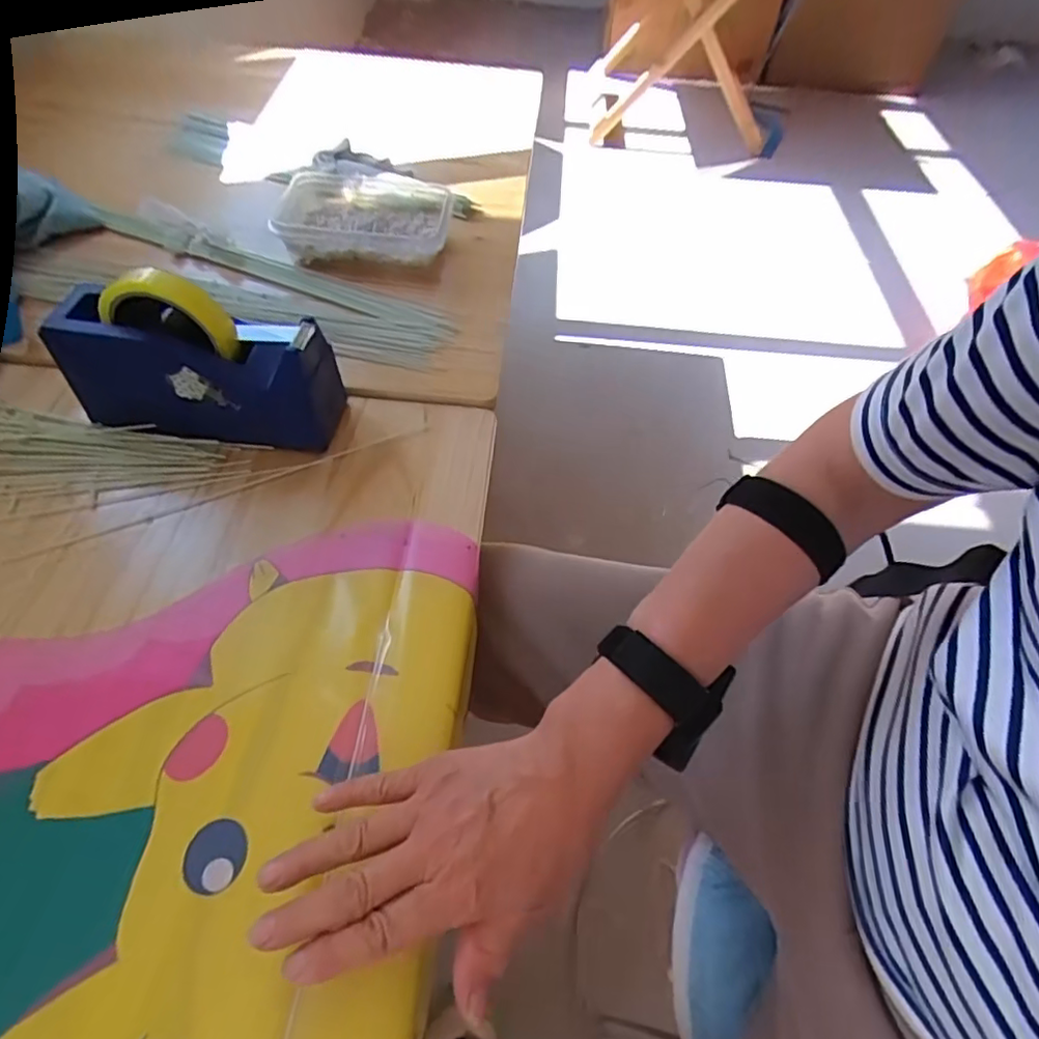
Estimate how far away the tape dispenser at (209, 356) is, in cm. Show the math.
Edges: (38, 335), (341, 378)
True span: about 24.4 cm
Apparent span = sqrt((341 - 38)^2 + (378 - 335)^2) = 306 px
Focal length: about 630 px
Distance from the camera = focal length * true span / apparent span = 630 * 24.4 / 306 = 50.2 cm
